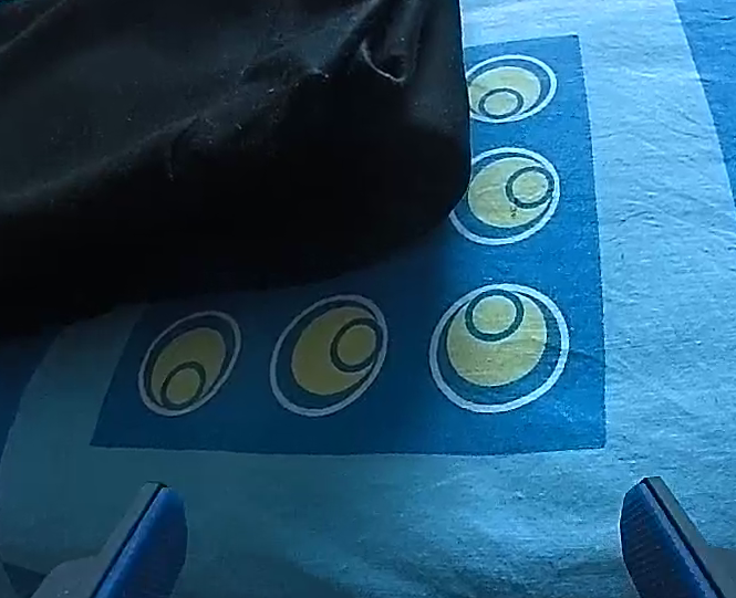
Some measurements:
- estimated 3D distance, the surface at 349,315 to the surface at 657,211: 9.1 cm
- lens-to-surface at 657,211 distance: 17.5 cm
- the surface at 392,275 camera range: 19.1 cm
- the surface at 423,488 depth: 15.2 cm
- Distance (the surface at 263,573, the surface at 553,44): 19.8 cm
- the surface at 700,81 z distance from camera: 19.7 cm
